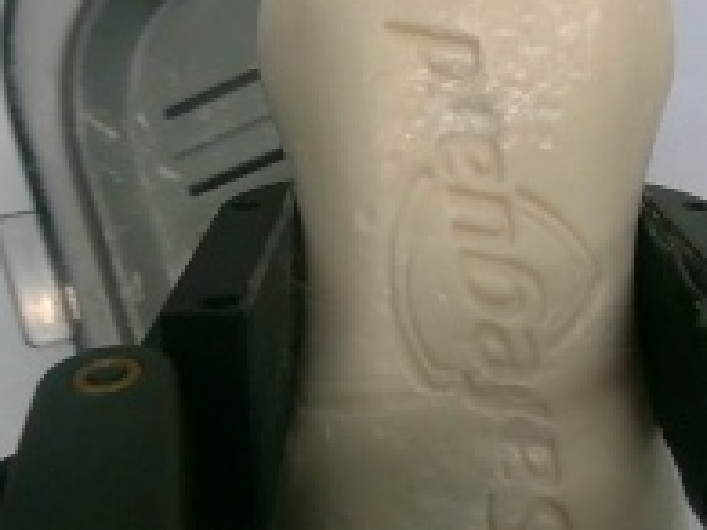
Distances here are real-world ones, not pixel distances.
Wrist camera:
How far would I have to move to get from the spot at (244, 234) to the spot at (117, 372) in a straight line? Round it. 1in.
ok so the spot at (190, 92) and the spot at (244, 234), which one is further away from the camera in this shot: The spot at (190, 92).
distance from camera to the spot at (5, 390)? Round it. 7in.
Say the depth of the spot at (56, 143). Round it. 6in.
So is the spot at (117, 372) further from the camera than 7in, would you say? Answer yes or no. No.
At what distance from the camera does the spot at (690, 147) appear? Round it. 7in.
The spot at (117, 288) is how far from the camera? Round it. 6in.
